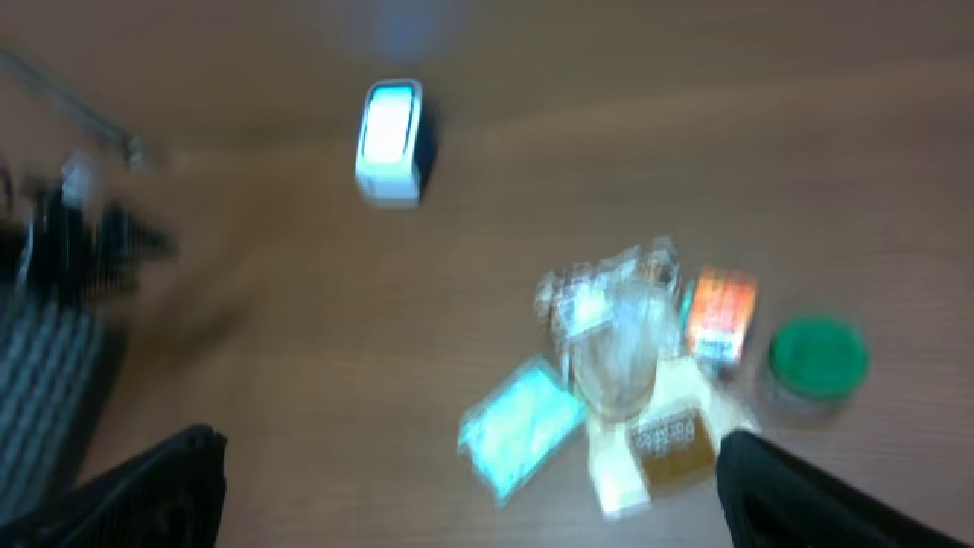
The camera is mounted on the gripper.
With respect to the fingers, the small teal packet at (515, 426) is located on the right.
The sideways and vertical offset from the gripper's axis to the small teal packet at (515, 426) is 3.1 cm right and 28.6 cm down.
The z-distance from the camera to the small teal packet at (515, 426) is 51.1 cm.
